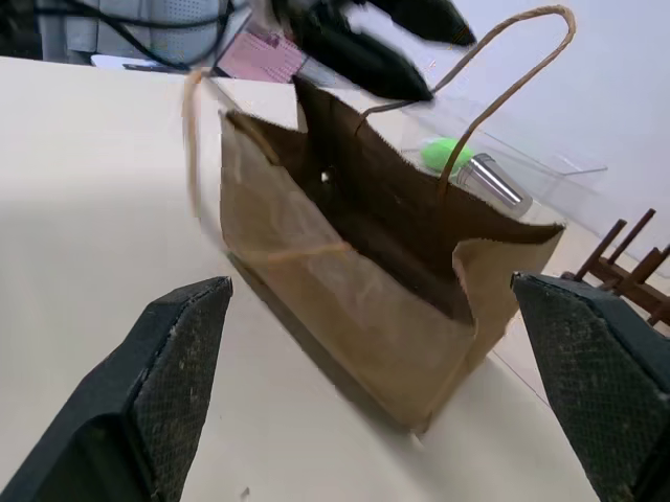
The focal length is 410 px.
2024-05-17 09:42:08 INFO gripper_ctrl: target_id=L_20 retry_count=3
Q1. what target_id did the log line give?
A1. L_20

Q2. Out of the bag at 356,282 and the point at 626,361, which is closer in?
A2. The point at 626,361

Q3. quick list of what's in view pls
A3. paper bag, black gripper fingers, silver cylinder, bright green object, brown wooden rack, dark cables, white table

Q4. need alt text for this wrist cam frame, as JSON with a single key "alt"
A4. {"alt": "An open brown paper bag with loop handles on a white table, seen between two black gripper fingers"}

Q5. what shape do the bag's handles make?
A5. curved loops

